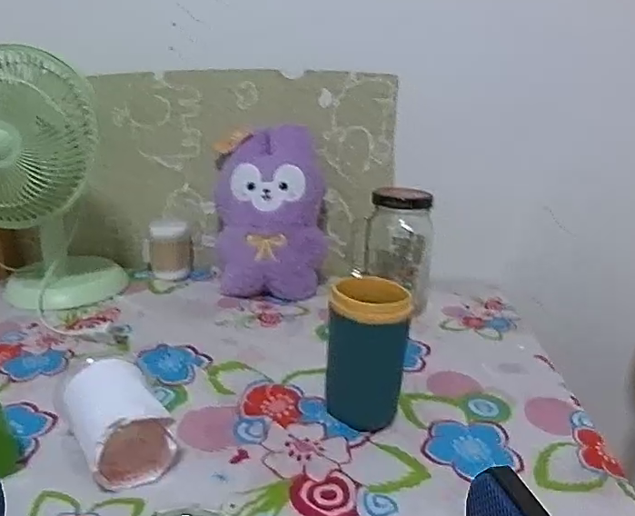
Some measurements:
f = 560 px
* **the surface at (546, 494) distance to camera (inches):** 14
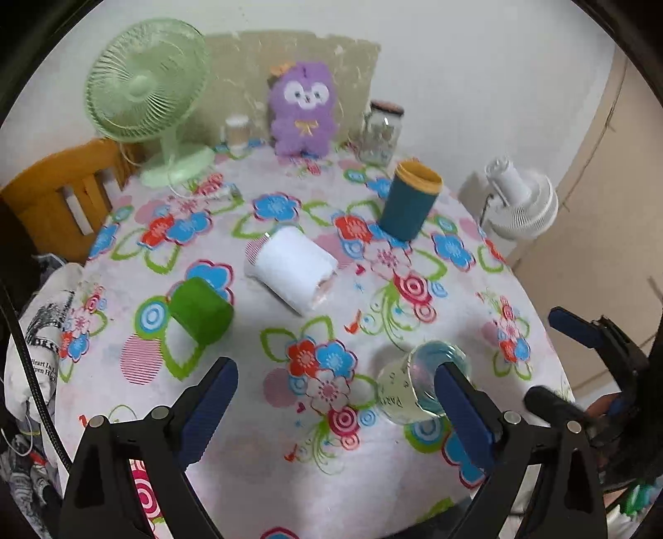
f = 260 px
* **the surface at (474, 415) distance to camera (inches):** 3
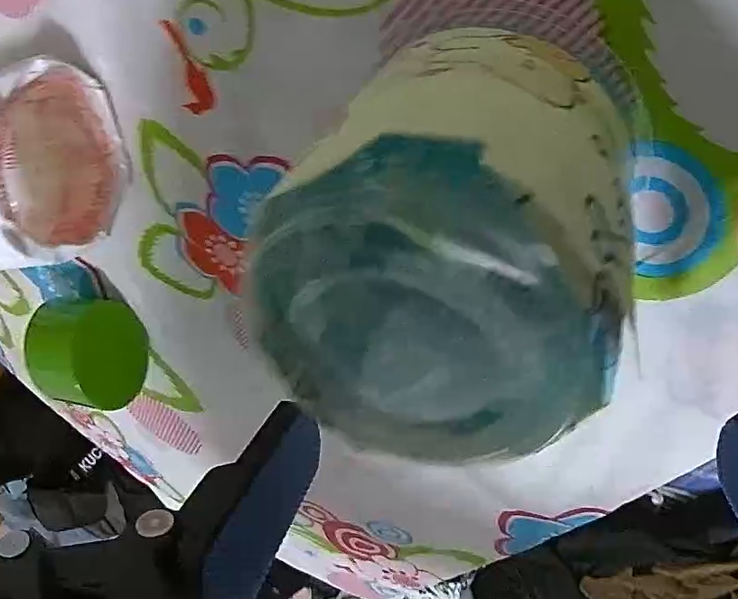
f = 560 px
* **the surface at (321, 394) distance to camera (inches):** 4
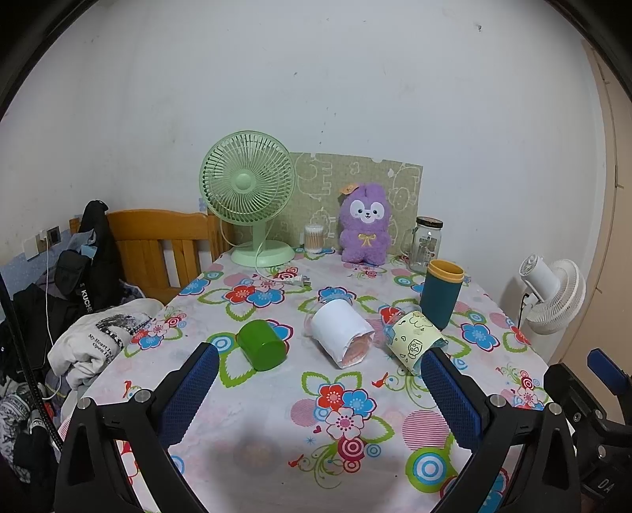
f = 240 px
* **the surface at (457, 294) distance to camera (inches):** 14
